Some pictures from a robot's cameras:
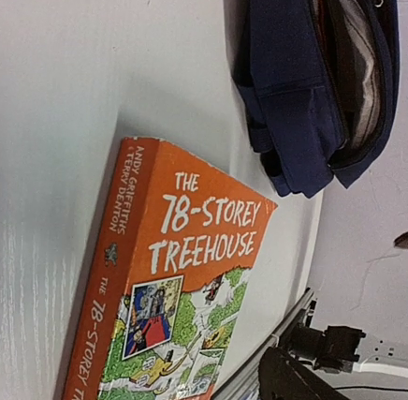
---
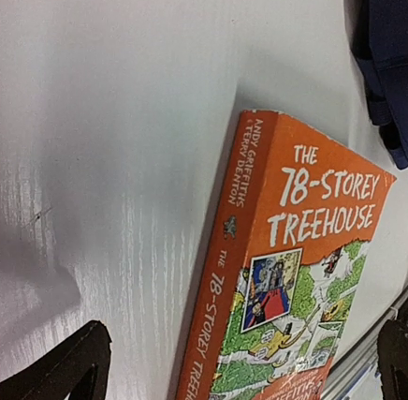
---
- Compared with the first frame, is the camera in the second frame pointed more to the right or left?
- left
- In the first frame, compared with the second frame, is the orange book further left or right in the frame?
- left
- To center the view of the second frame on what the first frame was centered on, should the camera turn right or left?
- right
